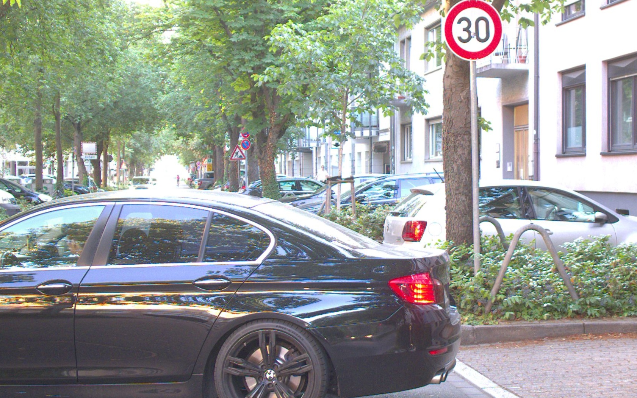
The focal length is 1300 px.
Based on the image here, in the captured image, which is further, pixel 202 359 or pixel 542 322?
pixel 542 322

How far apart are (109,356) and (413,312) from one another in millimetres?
1837

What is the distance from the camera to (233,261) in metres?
9.35

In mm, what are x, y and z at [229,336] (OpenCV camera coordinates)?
(-525, 805, 7668)

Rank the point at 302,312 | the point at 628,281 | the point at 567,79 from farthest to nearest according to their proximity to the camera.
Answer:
the point at 567,79, the point at 628,281, the point at 302,312

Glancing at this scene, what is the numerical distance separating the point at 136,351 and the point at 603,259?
23.7ft

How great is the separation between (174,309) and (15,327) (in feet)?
3.22

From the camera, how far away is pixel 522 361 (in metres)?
11.0

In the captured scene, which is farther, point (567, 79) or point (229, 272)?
point (567, 79)

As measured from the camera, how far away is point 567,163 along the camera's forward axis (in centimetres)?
2997

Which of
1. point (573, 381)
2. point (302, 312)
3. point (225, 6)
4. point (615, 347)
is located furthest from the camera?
point (225, 6)

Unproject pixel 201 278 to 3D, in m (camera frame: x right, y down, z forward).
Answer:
(-0.70, 0.47, 7.79)

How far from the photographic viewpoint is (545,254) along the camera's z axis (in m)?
13.9

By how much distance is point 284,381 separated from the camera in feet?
25.3

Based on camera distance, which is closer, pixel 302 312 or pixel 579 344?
pixel 302 312

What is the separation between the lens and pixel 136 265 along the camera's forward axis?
324 inches

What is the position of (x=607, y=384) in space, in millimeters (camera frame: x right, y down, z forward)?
(2137, 1362, 9592)

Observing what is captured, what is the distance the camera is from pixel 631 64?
1024 inches

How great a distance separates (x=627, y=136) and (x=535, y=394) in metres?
18.3

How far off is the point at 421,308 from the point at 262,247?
110cm

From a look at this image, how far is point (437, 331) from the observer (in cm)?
767

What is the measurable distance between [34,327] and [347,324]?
1.92 m

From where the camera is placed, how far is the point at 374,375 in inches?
298
